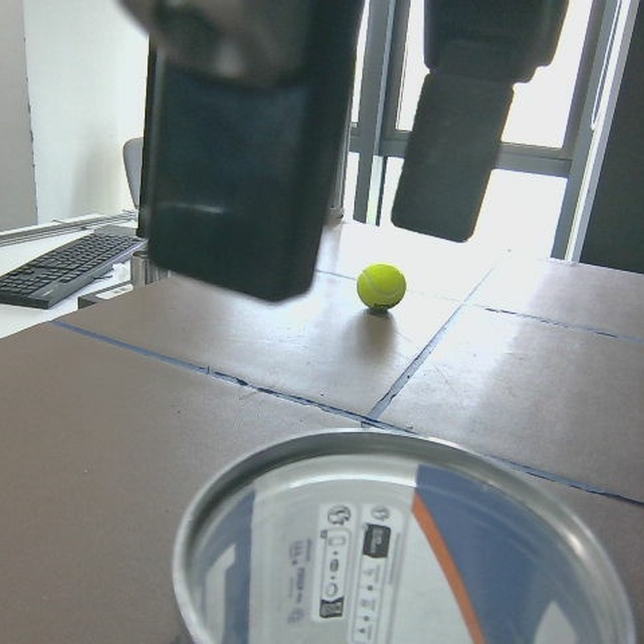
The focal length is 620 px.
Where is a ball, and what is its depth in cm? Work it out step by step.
Position in the image: (380, 281)
Edge pixels: (357, 286), (405, 286)
Size in pixels = 405 − 357 = 48 px
Actual size ≈ 6.4 cm
Distance = focal length × actual size / size in pixels = 620 × 6.4 / 48 = 82.7 cm
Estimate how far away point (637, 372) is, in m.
0.730
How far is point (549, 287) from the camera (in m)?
1.029
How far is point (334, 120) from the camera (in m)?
0.108
